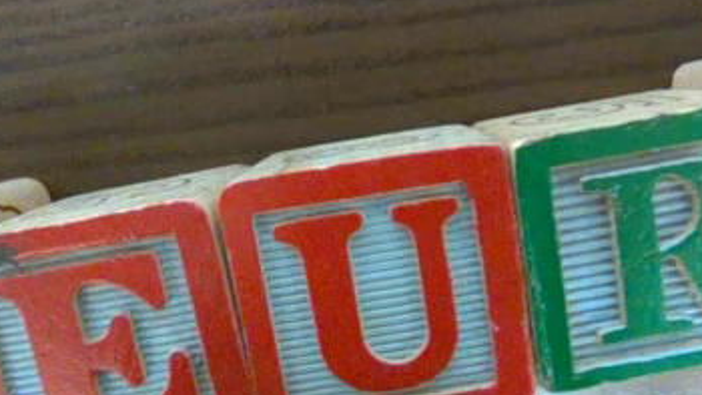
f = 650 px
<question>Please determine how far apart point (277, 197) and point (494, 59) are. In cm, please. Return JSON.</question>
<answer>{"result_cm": 4.3}</answer>
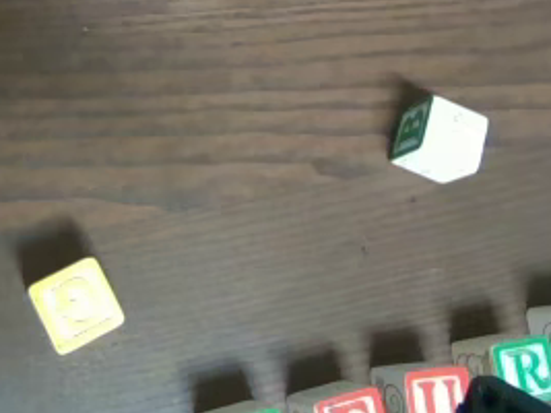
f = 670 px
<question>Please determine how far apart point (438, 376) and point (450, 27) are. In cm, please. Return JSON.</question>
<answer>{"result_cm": 18.7}</answer>
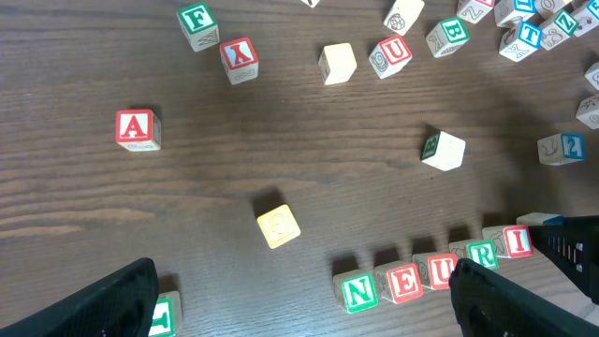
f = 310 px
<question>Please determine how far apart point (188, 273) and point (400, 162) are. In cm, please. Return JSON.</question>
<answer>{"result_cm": 24.3}</answer>
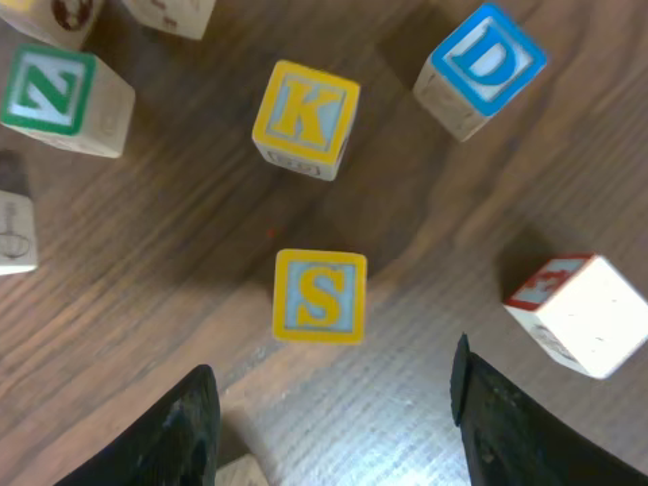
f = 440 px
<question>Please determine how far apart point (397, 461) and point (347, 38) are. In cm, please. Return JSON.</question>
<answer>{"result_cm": 17.1}</answer>
